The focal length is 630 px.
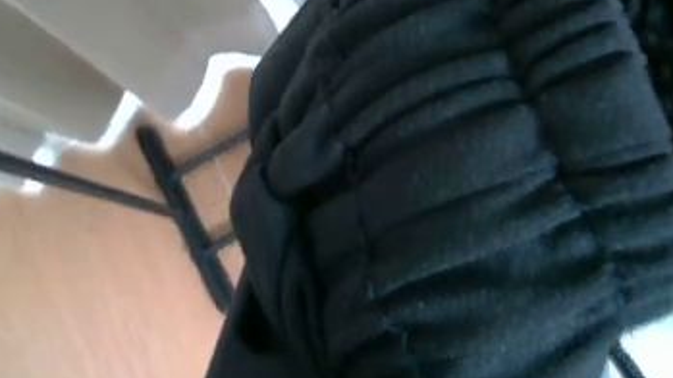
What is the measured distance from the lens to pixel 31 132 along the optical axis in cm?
116.2

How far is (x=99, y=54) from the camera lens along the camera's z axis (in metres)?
0.961

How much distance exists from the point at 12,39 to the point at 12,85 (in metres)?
0.124

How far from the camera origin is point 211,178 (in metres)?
1.237

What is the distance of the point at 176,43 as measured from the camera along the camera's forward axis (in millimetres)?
1110

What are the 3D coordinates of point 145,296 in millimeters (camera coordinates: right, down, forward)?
(-380, 213, 1227)

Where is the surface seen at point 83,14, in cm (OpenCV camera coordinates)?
(-36.1, -24.9, 88.0)

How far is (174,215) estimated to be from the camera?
118.2cm

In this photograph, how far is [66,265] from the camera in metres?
1.271

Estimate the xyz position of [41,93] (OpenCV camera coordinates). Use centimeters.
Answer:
(-50.7, -16.4, 105.1)

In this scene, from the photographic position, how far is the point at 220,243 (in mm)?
1199

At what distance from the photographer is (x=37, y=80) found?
101.0 cm

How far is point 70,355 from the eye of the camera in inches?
48.59
